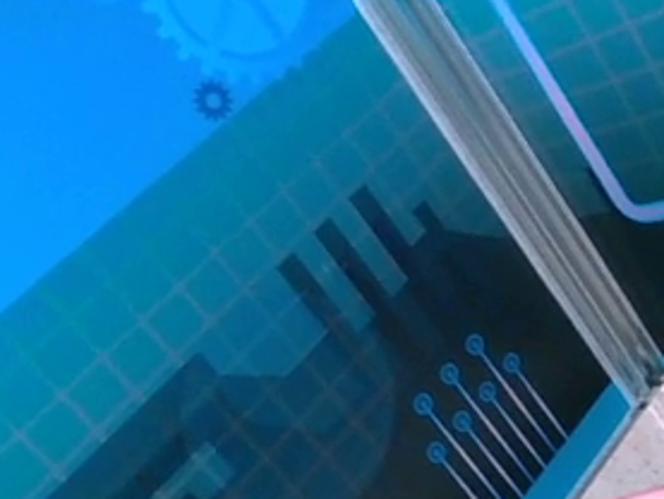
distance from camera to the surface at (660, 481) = 707 millimeters.
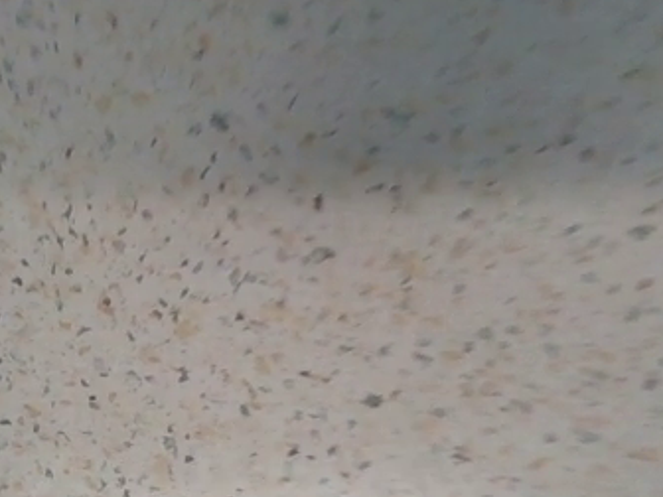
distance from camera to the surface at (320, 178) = 178 millimeters.
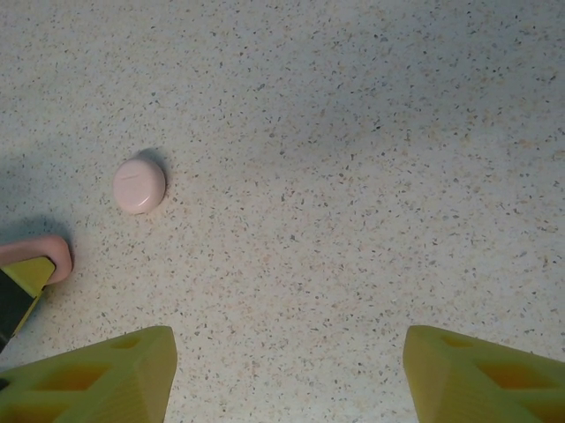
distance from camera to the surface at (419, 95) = 245 millimeters.
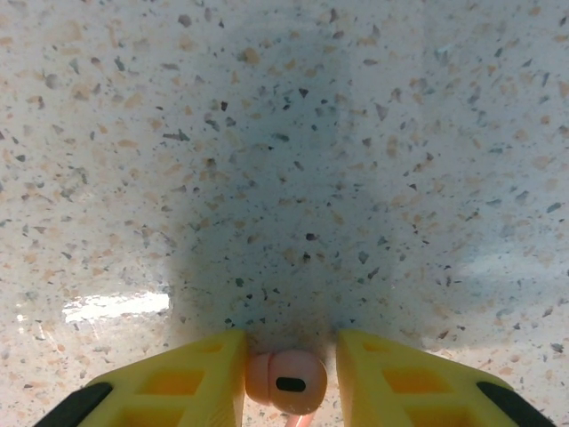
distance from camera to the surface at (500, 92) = 75 millimeters.
